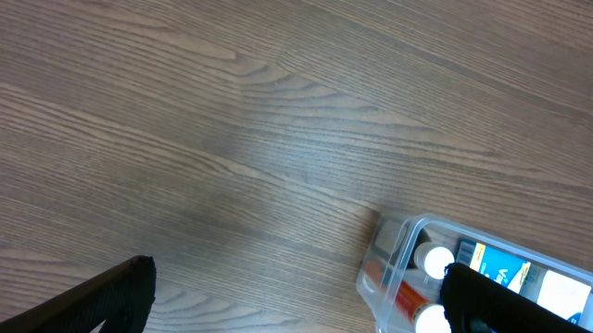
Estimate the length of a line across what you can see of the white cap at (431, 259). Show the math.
Real size ~ 2.7 cm
Endpoints: (424, 271), (440, 246)
Size in pixels = sqrt((440 - 424)**2 + (271 - 246)**2) = 30 px
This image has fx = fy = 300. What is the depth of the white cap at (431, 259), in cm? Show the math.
Distance = focal length * real size / size in pixels = 300 * 2.7 / 30 = 27.0 cm
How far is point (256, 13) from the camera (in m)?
0.355
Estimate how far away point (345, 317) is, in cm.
37.9
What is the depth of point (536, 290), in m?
0.369
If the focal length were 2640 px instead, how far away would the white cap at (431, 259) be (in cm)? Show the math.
Distance = focal length * real size / size in pixels = 2640 * 2.7 / 30 = 237.6 cm
